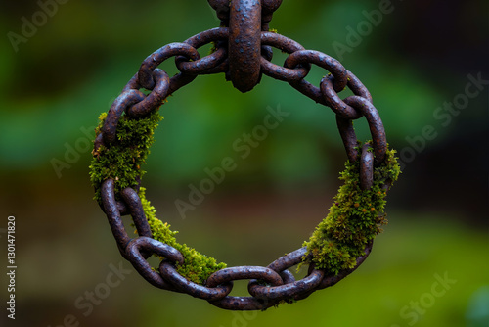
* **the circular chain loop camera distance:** 535 mm.
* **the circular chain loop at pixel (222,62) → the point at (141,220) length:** 108 mm.
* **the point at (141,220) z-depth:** 536 mm.
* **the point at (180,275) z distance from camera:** 527 mm.
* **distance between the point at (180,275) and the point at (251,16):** 159 mm.
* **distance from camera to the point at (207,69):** 531 mm.
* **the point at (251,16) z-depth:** 517 mm.
